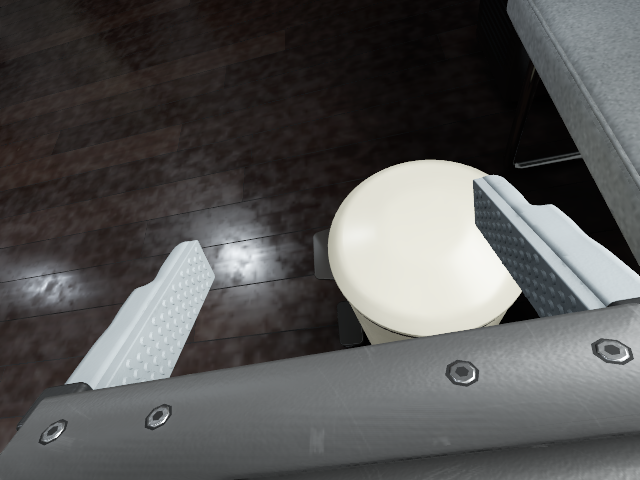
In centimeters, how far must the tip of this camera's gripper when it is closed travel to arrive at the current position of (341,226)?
34.0

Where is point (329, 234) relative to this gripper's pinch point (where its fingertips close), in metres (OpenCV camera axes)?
(0.008, -0.004, 0.355)

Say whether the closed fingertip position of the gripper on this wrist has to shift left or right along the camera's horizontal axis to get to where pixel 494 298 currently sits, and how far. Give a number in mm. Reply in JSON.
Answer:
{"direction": "right", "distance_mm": 184}

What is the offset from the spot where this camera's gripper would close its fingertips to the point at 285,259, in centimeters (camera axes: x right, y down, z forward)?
(-9.1, 5.2, 77.1)

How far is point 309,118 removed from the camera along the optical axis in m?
1.141

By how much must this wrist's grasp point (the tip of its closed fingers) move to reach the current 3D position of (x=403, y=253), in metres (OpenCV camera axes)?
(0.092, 0.019, 0.283)

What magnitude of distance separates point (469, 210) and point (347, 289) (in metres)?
0.173

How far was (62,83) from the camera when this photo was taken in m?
1.611

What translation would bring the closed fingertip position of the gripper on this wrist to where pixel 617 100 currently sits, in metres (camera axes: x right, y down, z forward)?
(0.325, -0.152, 0.263)

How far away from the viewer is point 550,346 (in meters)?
0.056

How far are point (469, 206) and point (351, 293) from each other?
17.5 centimetres

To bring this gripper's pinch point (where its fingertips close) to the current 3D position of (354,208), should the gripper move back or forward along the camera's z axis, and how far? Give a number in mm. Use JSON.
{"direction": "forward", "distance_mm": 343}

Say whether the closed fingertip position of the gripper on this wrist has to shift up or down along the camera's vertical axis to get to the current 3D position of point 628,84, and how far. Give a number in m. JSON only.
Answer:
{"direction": "up", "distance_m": 0.171}

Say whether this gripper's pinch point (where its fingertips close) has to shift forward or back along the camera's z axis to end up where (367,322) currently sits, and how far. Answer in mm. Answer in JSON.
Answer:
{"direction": "forward", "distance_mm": 341}

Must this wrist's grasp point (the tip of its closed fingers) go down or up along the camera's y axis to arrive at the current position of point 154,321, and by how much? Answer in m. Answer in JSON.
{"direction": "down", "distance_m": 0.029}

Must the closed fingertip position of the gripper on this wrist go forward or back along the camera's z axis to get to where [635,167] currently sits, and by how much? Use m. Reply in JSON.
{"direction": "forward", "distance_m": 0.228}

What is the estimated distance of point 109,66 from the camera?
1583 mm

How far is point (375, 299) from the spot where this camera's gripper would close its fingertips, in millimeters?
296

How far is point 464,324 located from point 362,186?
0.729 ft

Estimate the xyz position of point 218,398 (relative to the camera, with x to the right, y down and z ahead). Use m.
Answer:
(-0.017, 0.027, 0.064)
